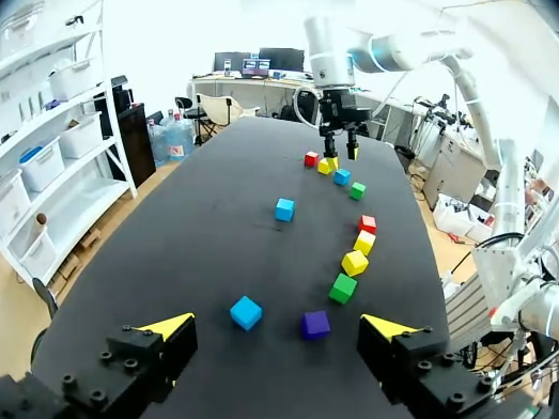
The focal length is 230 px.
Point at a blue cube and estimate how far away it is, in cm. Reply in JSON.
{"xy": [245, 312], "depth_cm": 27.9}
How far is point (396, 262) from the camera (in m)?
0.394
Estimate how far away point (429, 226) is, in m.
1.715
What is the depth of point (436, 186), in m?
1.793
